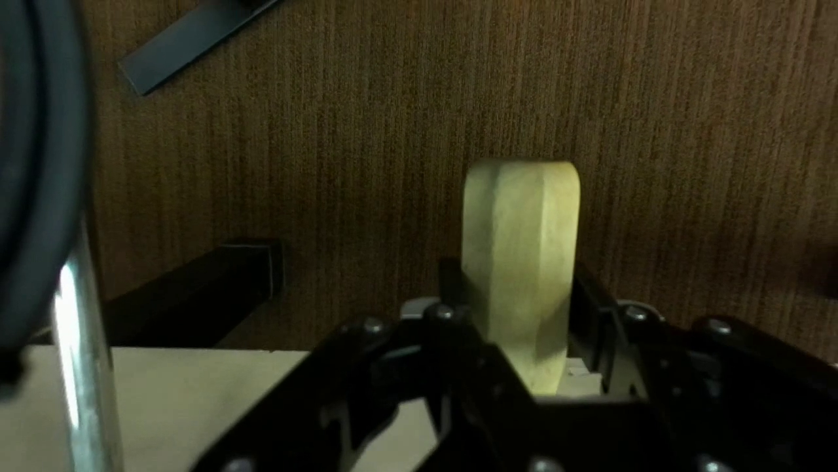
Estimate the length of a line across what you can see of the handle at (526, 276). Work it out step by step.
Physical size ≈ 3.1 cm
Edges: (463, 274), (572, 279)
Size in the image = sqrt((572 - 463)^2 + (279 - 274)^2) = 109 px
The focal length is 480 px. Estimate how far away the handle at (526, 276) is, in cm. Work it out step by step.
Depth = focal length * physical size / size in the image = 480 * 3.1 / 109 = 13.7 cm
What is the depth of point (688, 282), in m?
1.020
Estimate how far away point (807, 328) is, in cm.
104.6
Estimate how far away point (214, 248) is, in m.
0.929
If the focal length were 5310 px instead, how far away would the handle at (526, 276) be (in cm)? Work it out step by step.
Depth = focal length * physical size / size in the image = 5310 * 3.1 / 109 = 151.0 cm
